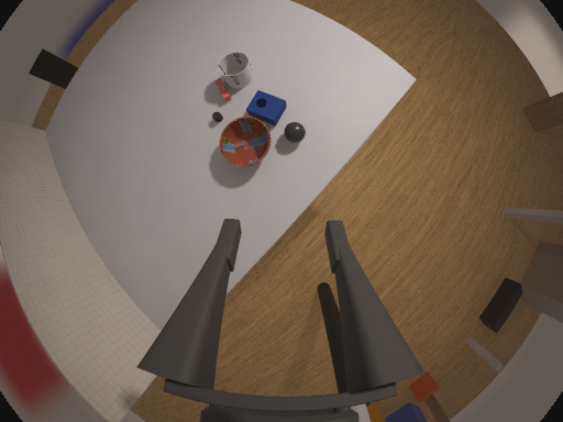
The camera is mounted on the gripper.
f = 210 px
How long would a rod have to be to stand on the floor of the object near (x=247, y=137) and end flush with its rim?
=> 39mm
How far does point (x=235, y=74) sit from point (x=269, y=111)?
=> 143mm
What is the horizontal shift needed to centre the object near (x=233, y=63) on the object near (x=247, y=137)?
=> 169mm
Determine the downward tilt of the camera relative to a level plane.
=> 85 deg
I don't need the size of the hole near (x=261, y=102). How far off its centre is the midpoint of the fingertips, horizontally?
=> 211mm
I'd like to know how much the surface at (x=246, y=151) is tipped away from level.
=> 0 deg
